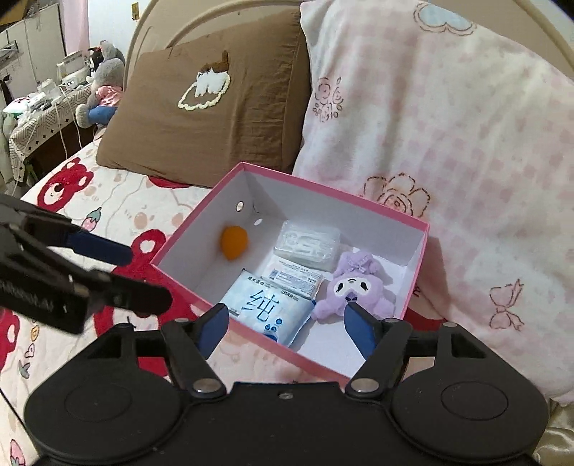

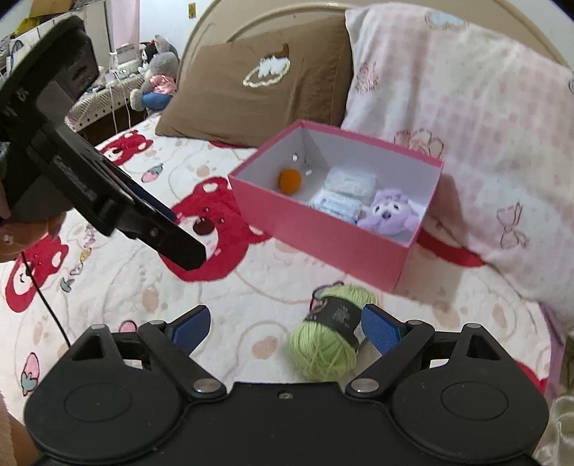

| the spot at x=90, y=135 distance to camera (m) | 1.075 |
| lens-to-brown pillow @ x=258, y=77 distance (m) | 0.560 |
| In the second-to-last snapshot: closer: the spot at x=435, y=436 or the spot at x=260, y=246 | spot at x=435, y=436 |
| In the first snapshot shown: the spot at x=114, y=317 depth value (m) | 0.361 |
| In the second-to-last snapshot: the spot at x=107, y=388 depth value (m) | 0.048 |
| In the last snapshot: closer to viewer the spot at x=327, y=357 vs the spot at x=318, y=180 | spot at x=327, y=357 |
